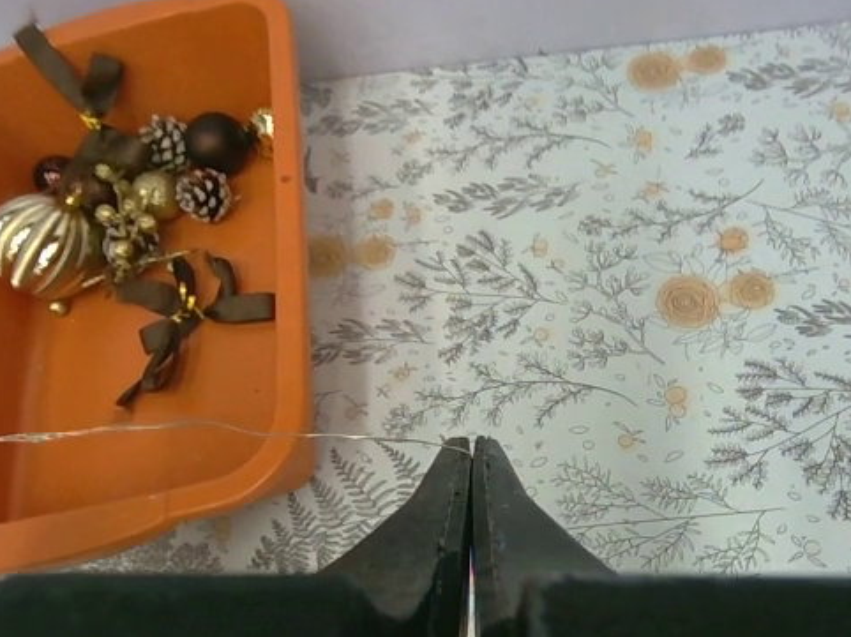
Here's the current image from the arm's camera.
What would you say the width of the dark ball near (219, 145) is in centimeters? Leave out the unit.
4.8
The dark ball near (219, 145) and the gold striped ball near (43, 247): distance in centimeters? Leave out the unit.
14.4
Depth reading at the gold striped ball near (43, 247) in centimeters? Leave out the unit.
47.4
